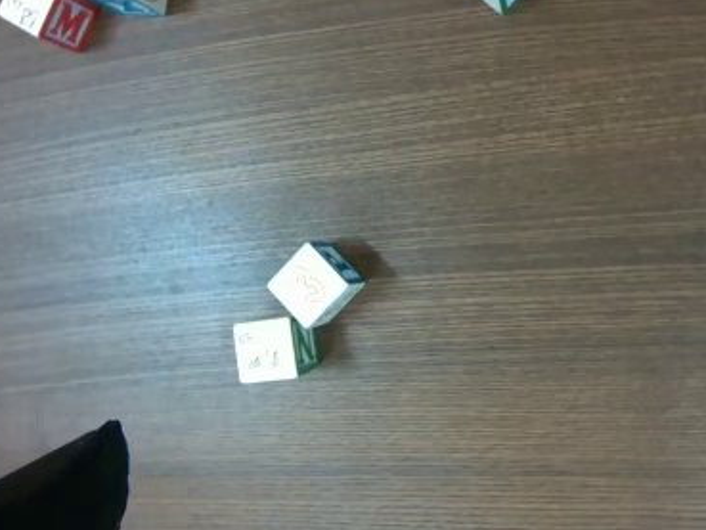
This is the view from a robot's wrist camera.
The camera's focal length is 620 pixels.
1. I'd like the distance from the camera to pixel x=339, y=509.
Approx. 32.9 cm
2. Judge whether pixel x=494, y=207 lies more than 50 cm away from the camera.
No
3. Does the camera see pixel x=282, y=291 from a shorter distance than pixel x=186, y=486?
Yes
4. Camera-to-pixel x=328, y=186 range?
Approx. 32.7 cm
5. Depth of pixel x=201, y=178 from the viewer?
Approx. 35.0 cm
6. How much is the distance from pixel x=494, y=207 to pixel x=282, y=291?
Approx. 11.1 cm
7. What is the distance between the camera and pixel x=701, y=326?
Approx. 27.2 cm
